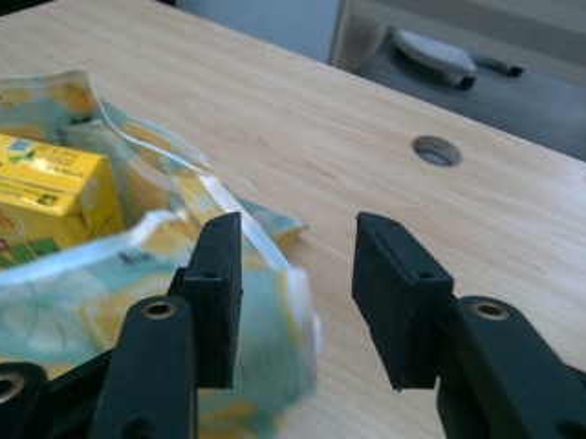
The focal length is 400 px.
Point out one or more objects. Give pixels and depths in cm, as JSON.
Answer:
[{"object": "carton", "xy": [22, 192], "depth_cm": 15.6}]

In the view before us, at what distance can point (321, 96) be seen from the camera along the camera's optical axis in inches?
17.56

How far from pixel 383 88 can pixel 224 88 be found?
0.611 feet

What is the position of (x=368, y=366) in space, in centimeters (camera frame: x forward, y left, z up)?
(24.2, -4.5, -8.8)

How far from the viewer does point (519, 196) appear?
371 mm

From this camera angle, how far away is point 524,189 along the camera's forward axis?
14.92 inches

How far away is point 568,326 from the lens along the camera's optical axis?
283mm

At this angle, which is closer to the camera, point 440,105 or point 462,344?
point 462,344

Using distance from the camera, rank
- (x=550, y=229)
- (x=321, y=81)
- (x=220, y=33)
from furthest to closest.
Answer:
(x=220, y=33), (x=321, y=81), (x=550, y=229)

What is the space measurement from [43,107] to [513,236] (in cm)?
34.4

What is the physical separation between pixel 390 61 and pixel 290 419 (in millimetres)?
1854

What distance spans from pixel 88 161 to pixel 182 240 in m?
0.057

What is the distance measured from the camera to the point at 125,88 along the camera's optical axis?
40.7cm

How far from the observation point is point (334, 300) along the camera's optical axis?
0.269 metres

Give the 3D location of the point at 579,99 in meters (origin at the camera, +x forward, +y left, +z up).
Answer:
(1.790, -1.227, 0.516)

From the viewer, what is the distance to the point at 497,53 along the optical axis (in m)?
1.269

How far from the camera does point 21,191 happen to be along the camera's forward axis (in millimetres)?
157

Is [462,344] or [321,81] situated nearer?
[462,344]
